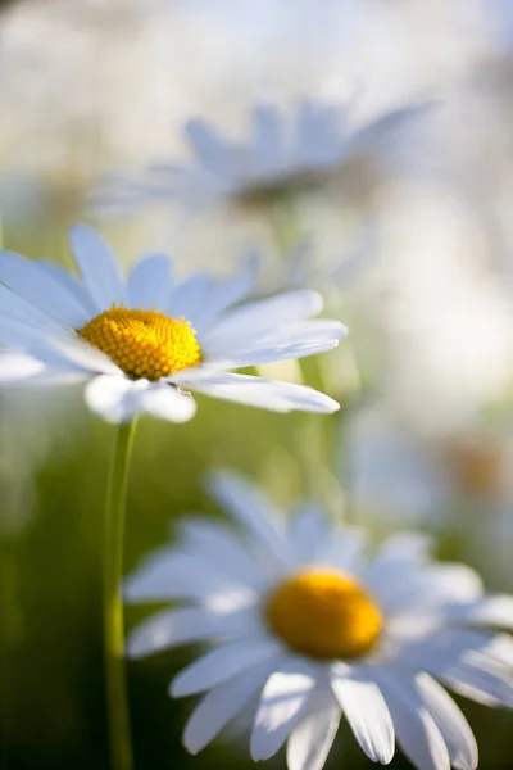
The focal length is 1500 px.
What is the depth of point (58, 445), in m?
0.302
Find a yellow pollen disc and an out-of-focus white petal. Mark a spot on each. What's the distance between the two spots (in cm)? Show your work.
Yellow pollen disc: at (144, 342), depth ≈ 18.3 cm
Out-of-focus white petal: at (185, 629), depth ≈ 21.2 cm
Offset across the image ≈ 4.0 cm
Depth offset = 21.2 - 18.3 = 2.9 cm
Straight-line distance = sqrt(offset across the image^2 + depth offset^2) = sqrt(4.0^2 + 2.9^2) = 4.9 cm
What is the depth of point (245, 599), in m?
0.222
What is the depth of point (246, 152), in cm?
27.2
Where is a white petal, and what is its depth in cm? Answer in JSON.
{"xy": [260, 393], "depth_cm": 17.1}
